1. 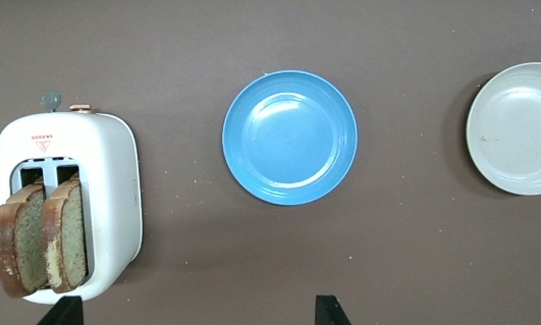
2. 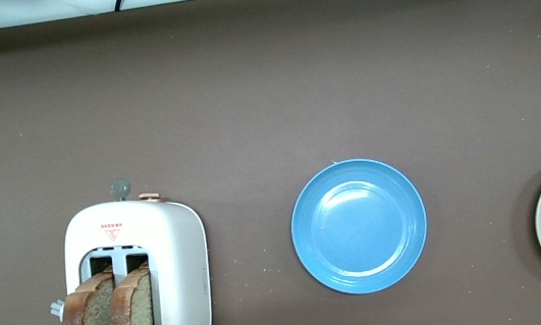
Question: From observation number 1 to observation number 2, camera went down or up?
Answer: up

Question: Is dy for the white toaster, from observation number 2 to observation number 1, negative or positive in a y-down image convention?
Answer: negative

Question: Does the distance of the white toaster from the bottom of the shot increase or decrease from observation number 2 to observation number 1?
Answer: increase

